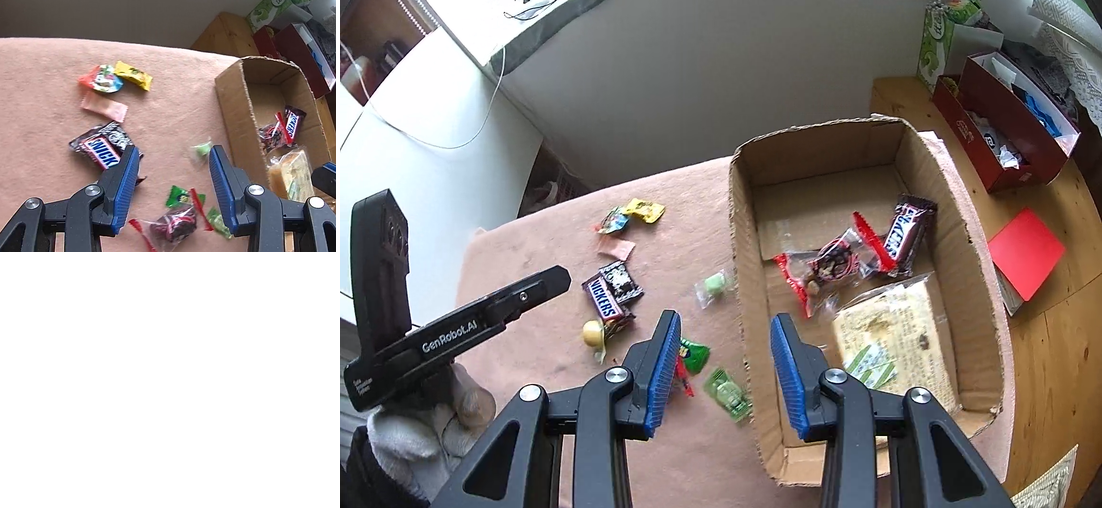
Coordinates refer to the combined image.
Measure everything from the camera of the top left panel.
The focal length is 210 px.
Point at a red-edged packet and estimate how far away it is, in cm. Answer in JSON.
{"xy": [174, 224], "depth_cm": 17.5}
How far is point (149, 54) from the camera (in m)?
0.278
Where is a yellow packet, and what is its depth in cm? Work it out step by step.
Location: (134, 74)
Opposite edges: (114, 64), (150, 84)
Size in pixels = √((150 − 114)² + (84 − 64)²) = 41 px
Physical size ≈ 5.1 cm
Depth = focal length × physical size / size in pixels = 210 × 5.1 / 41 = 26.1 cm
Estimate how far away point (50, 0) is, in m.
0.591
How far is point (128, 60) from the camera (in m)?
0.260
